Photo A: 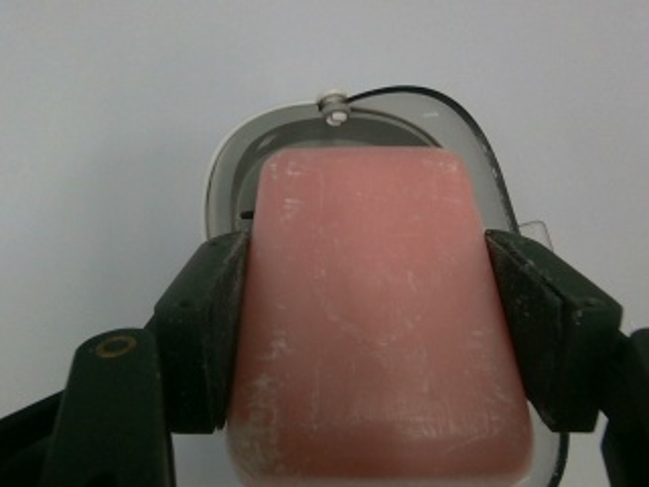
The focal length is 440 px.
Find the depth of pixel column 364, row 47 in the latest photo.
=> 20 cm
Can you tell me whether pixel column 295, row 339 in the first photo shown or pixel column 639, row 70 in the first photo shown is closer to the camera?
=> Pixel column 295, row 339 in the first photo shown
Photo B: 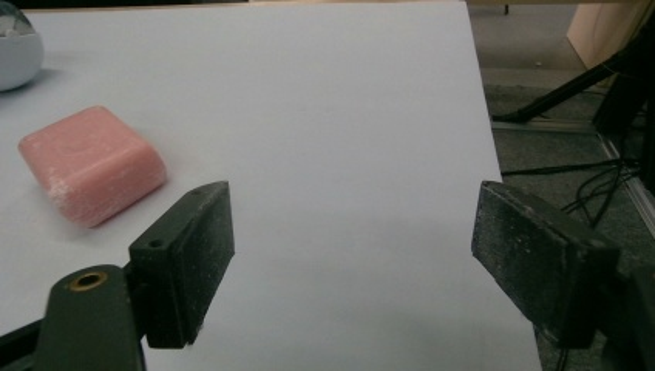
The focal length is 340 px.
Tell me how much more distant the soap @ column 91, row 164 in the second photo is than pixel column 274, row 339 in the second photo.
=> 5 cm
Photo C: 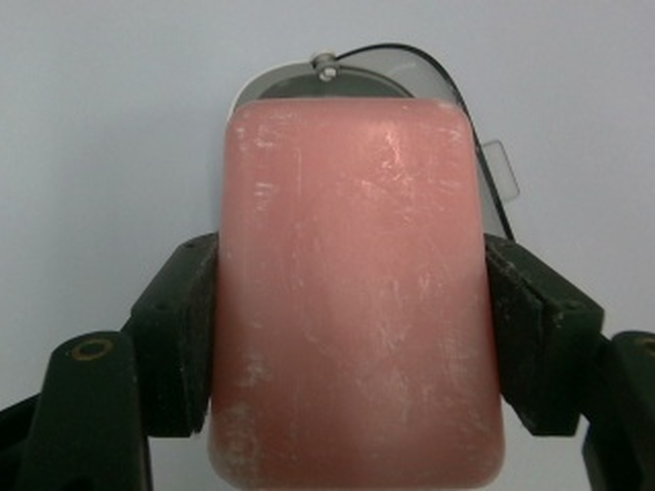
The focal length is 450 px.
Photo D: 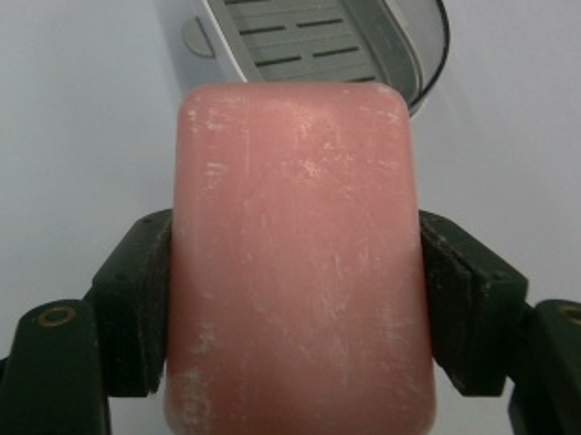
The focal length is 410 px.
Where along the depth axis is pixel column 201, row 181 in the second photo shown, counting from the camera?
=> 19 cm
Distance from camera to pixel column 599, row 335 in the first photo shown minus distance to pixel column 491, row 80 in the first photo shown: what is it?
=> -13 cm
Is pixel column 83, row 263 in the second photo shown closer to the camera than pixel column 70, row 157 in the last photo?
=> Yes
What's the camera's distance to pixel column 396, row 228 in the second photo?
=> 15 cm
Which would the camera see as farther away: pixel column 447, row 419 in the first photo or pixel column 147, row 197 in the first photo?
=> Pixel column 147, row 197 in the first photo
